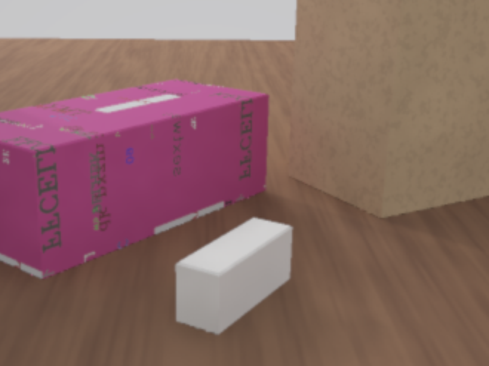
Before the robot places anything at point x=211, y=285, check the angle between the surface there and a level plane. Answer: 90°
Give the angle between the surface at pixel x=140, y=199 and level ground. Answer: 90°
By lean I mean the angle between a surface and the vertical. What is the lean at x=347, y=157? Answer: 0°
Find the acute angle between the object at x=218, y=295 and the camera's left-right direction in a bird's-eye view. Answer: 60°
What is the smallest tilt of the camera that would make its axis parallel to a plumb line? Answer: 72°
